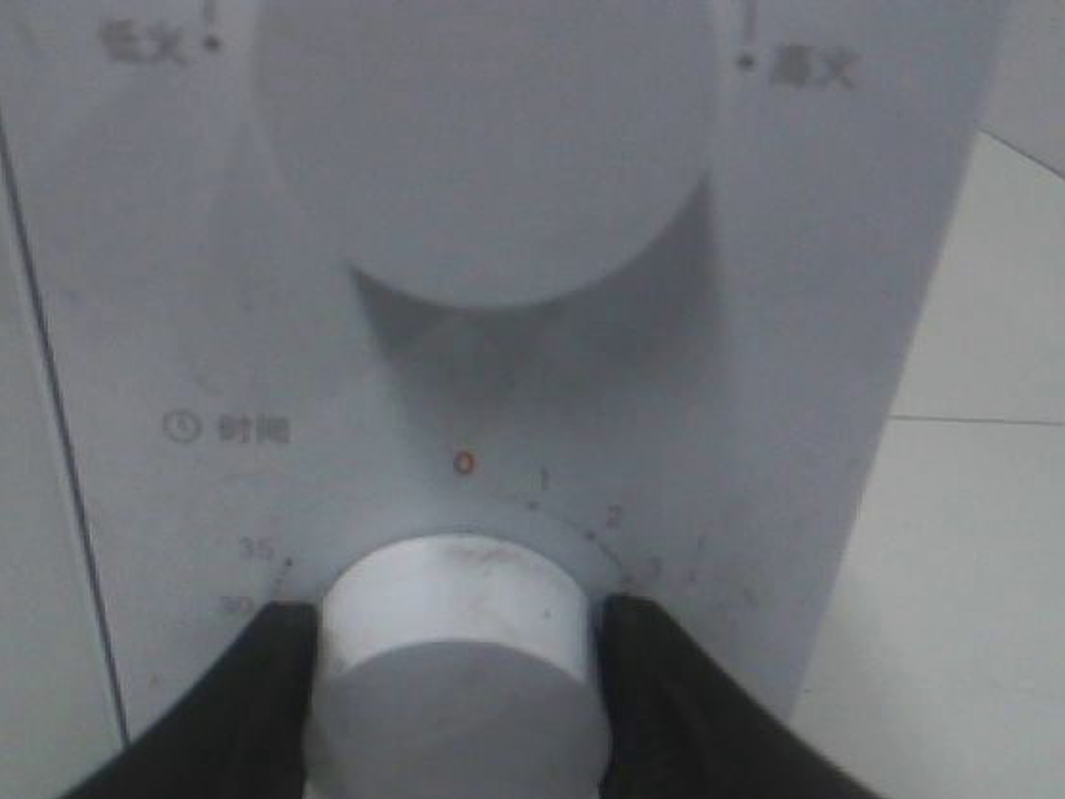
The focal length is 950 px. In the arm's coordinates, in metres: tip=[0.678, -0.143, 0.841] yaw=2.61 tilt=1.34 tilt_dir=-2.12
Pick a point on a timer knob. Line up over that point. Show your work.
Timer knob: pixel (454, 631)
Where the gripper would land: (454, 670)
Offset right in the image ≈ -0.001 m
Offset up in the image ≈ -0.010 m (measured in the arm's xy plane; from this camera angle, the point appears above the landing spot)
Image right, in the arm's axes = (cos(yaw), sin(yaw)) = (cos(2.61), sin(2.61)) = (-0.862, 0.507)
Image up, in the arm's axes = (-sin(yaw), cos(yaw)) = (-0.507, -0.862)
Move = offset right * image right + offset up * image up = -0.001 * (-0.862, 0.507) + (-0.010) * (-0.507, -0.862) = (0.006, 0.008) m
New position = tip + move = (0.678, -0.143) + (0.006, 0.008) = (0.684, -0.135) m
Length of the move = sqrt(0.006^2 + 0.008^2) = 0.010 m
Already lined up (within 0.02 m)? 0.010 < 0.02, so yes
